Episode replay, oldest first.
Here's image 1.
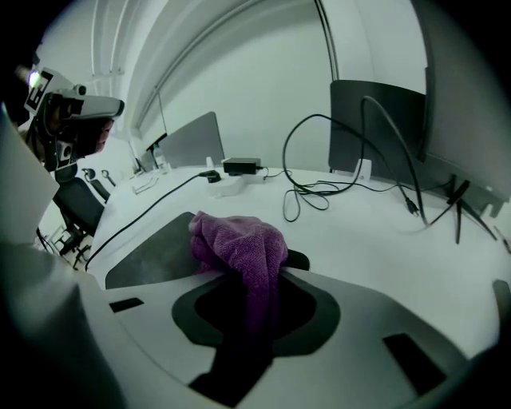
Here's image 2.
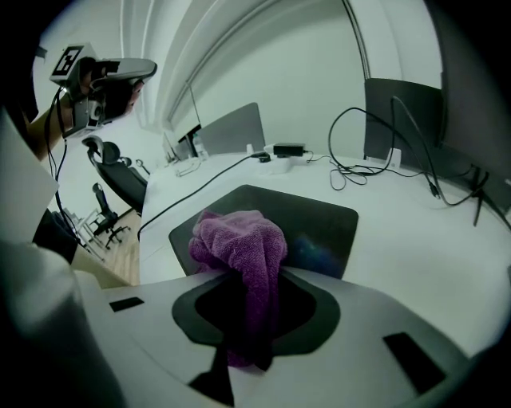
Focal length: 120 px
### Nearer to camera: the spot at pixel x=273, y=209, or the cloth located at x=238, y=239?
the cloth located at x=238, y=239

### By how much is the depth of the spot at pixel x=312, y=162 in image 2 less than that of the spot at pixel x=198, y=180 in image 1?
78mm

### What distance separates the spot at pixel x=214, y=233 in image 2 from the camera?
about 108mm

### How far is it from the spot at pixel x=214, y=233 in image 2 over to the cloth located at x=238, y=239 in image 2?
about 25mm

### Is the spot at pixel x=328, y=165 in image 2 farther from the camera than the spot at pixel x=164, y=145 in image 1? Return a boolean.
false

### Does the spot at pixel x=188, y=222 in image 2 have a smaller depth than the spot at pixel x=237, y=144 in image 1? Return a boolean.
true

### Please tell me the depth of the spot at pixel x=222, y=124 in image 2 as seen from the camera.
about 673mm

